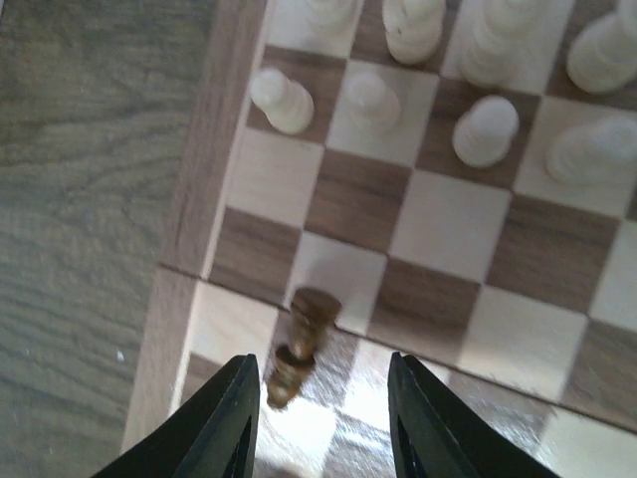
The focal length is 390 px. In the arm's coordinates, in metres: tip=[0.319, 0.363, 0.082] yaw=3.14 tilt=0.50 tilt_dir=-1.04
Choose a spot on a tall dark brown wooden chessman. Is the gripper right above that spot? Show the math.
Tall dark brown wooden chessman: at (315, 309)
Spot straight below the gripper: (353, 338)
Offset right in the image ≈ -0.010 m
Offset up in the image ≈ 0.012 m
Image right, in the arm's axes = (cos(yaw), sin(yaw)) = (cos(3.14), sin(3.14)) = (-1.000, 0.002)
Image up, in the arm's axes = (-sin(yaw), cos(yaw)) = (-0.002, -1.000)
Move = offset right · image right + offset up · image up = -0.010 · (-1.000, 0.002) + 0.012 · (-0.002, -1.000) = (0.010, -0.012) m
New position = tip + move = (0.319, 0.363) + (0.010, -0.012) = (0.329, 0.351) m
Distance to move = √(0.010² + (-0.012)²) = 0.016 m
Lined up (within 0.02 m)? 0.016 < 0.02, so yes
